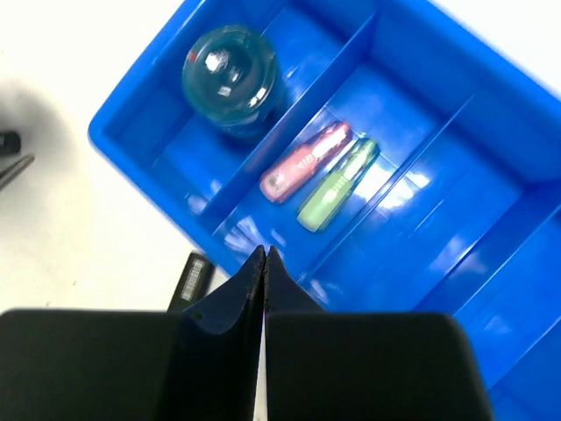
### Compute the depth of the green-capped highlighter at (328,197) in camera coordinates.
26.4cm

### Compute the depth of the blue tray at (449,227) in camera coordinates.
26.5cm

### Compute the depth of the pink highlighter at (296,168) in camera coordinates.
26.7cm

